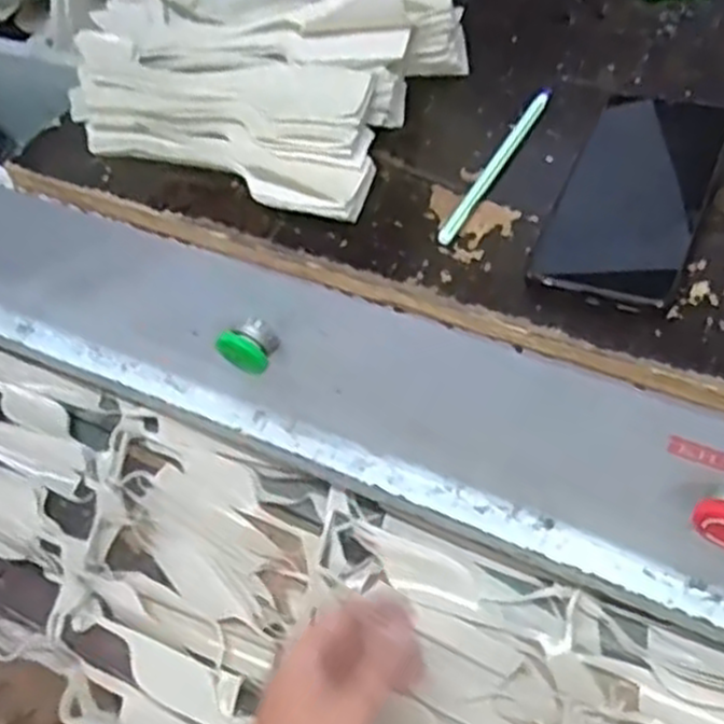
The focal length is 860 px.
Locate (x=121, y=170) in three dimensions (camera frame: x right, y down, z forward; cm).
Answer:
(-15.7, -12.4, 57.1)

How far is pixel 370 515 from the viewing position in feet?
2.26

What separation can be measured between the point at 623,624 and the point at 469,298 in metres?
0.29

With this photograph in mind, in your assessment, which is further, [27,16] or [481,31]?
[27,16]

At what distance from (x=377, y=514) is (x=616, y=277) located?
0.32m

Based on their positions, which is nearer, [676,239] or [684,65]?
[676,239]

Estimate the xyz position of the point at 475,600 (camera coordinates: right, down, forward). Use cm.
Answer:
(8.5, 17.8, 62.9)

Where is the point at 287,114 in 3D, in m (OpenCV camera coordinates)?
(-0.046, -0.151, 0.533)

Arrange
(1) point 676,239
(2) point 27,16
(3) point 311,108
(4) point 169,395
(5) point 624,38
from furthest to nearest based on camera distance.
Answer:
(2) point 27,16
(4) point 169,395
(5) point 624,38
(3) point 311,108
(1) point 676,239

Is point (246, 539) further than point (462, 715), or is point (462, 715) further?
point (246, 539)

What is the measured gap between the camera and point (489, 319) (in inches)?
17.34

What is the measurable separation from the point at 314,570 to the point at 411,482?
0.358 ft

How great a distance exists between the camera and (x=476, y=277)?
457 millimetres

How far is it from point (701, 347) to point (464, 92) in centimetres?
25.5

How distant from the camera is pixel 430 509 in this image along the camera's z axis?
62.7 centimetres

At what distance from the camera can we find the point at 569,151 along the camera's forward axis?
0.51 m

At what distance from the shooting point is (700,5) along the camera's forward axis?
59.0cm

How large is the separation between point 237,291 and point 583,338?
1.822 ft

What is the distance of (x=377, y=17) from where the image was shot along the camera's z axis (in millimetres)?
544

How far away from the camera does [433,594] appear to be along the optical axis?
0.64m

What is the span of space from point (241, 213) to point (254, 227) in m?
0.01

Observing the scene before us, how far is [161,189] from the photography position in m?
0.55

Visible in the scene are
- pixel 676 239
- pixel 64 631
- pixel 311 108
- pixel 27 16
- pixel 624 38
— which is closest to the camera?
pixel 676 239
